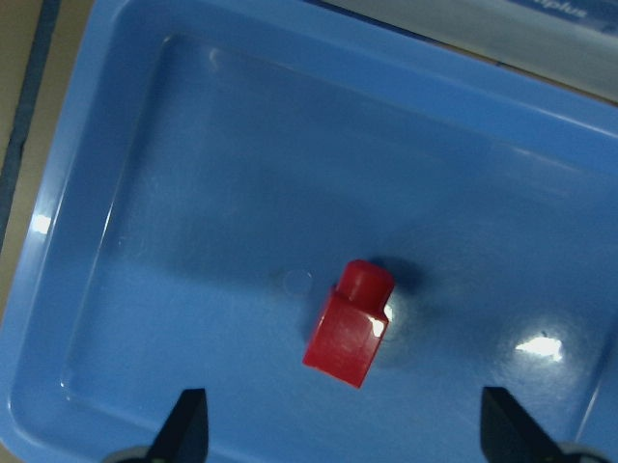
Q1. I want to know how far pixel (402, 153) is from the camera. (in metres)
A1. 0.240

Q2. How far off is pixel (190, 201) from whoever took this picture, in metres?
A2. 0.245

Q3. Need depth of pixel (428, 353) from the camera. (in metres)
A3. 0.248

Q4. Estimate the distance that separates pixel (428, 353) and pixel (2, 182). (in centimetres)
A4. 25.7

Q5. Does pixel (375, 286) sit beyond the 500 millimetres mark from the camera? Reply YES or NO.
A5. NO

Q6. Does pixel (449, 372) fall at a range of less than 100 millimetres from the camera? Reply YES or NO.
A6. NO

